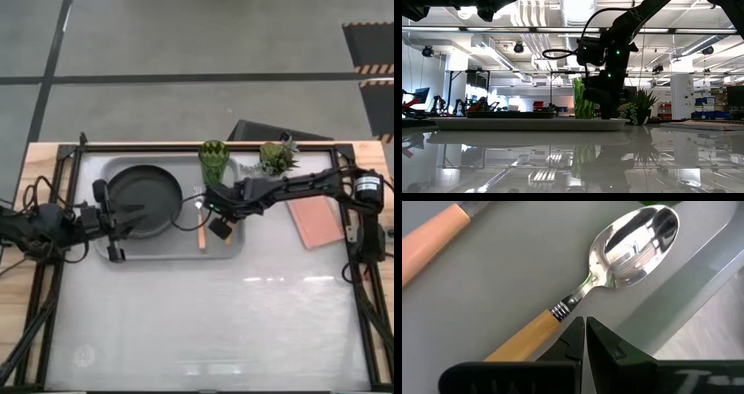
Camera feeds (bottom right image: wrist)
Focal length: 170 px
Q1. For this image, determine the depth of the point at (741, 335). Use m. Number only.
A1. 0.153

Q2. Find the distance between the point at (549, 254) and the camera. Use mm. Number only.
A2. 116

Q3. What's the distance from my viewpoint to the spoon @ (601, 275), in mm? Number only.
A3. 115

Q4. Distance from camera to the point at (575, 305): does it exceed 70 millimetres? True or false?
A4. True.

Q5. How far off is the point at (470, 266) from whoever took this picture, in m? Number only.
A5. 0.108

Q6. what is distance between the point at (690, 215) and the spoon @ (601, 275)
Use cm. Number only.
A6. 8.9

